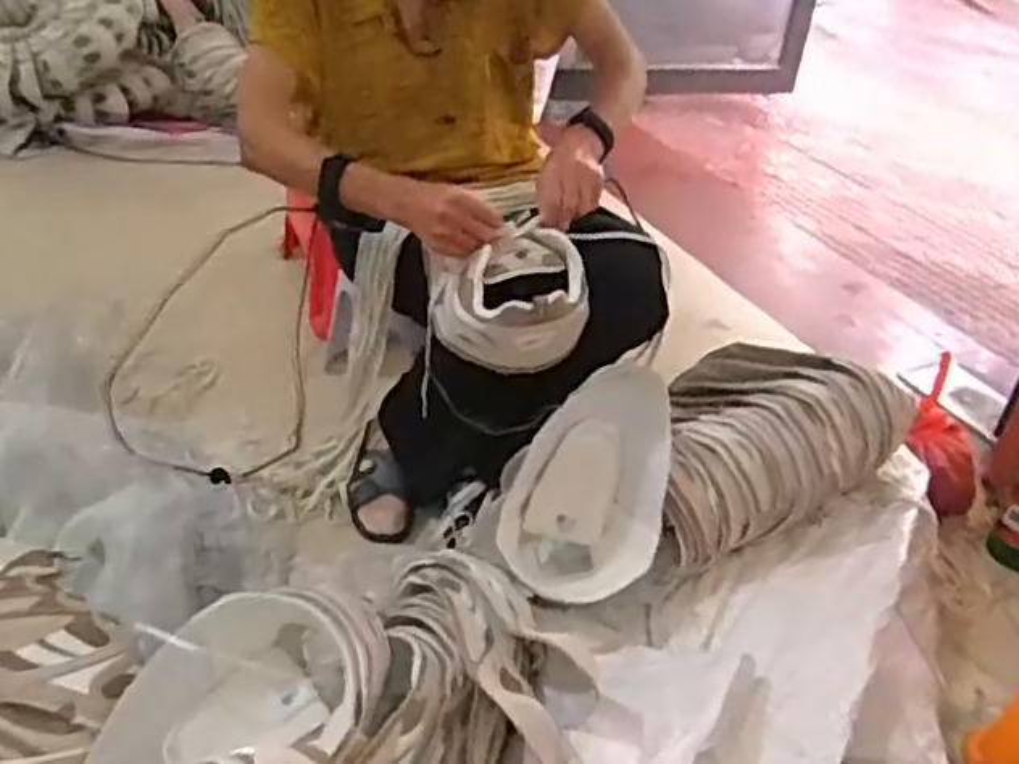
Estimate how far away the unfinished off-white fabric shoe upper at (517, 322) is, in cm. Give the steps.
Edges: (430, 296), (588, 296)
Physical size ≈ 17.1 cm
Size in the image = 588 - 430 = 158 px
Focal length ≈ 950 px
Depth = focal length * physical size / size in the image = 950 * 17.1 / 158 = 102.8 cm
